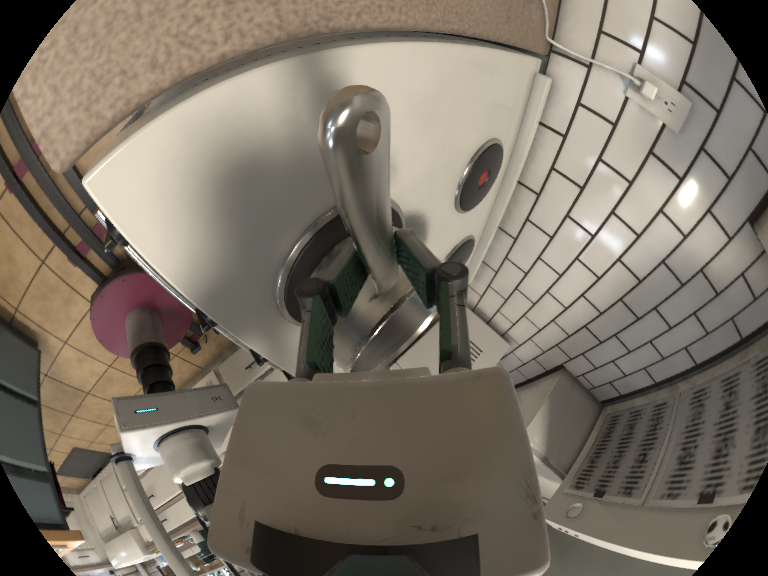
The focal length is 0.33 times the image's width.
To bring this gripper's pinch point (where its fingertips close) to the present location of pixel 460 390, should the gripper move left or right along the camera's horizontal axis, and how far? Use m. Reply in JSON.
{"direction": "right", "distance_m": 0.019}

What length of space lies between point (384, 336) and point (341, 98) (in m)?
0.34

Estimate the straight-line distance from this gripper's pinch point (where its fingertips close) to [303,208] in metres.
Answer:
0.09

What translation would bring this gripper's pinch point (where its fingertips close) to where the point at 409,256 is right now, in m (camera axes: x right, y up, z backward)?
(0.014, -0.003, 0.022)

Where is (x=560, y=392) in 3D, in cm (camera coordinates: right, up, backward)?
(61.3, -36.3, -68.2)

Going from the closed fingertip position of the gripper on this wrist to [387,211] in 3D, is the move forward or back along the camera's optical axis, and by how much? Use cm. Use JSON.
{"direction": "back", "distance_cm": 4.7}

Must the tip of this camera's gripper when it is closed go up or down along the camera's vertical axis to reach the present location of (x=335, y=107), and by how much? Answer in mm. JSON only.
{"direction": "up", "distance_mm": 25}

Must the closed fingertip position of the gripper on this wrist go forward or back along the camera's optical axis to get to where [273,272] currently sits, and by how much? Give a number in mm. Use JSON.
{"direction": "forward", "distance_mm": 64}

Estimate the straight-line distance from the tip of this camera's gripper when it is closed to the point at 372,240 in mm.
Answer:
38

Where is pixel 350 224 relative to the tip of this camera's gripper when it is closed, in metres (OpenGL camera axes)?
(-0.013, 0.006, 0.055)

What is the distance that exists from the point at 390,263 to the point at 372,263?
15mm

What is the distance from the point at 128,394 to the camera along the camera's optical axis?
37.59 inches

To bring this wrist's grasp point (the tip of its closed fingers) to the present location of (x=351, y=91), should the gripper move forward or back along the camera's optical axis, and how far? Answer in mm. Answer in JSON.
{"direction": "back", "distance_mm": 106}

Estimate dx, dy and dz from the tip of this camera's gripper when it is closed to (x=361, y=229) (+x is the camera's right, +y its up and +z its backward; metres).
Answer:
(-0.009, 0.005, 0.050)

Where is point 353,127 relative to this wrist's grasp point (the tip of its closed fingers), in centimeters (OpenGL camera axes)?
(-0.8, 2.1, 10.1)

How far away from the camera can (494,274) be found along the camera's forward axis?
2.531ft

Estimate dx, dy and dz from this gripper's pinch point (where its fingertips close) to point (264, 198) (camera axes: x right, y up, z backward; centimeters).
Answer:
(-8.7, 4.6, -0.8)

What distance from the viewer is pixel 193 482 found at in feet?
1.20

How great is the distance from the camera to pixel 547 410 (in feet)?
2.15
